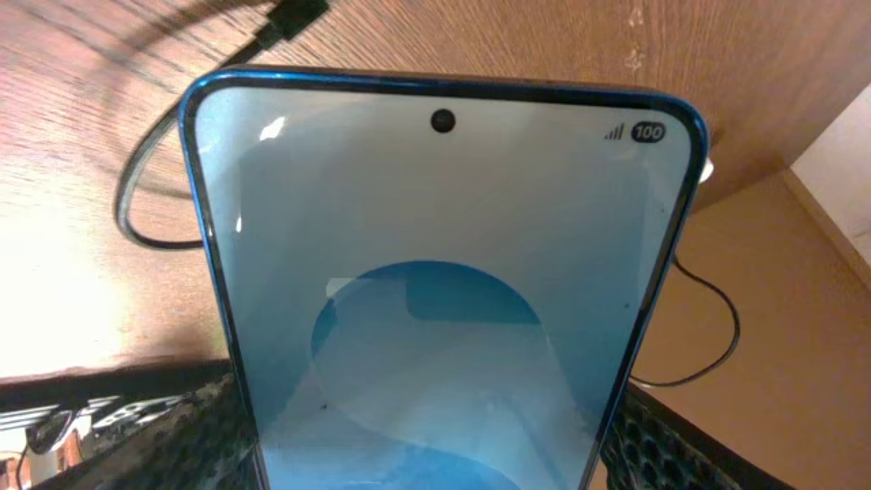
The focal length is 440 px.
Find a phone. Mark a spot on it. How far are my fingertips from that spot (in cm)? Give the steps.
Where the fingertips would meet: at (432, 402), depth ~ 9.5 cm
Phone: at (442, 217), depth ~ 7.2 cm
Ahead = object depth - fingertip depth = 7.2 - 9.5 = -2.3 cm
Right of the fingertips ~ 0.2 cm
Down from the fingertips ~ -3.8 cm
Distance = sqrt(ahead**2 + right**2 + down**2) = sqrt((-2.3)**2 + 0.2**2 + (-3.8)**2) = 4.4 cm
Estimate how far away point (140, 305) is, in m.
0.292
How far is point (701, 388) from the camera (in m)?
0.710
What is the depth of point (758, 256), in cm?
72.3
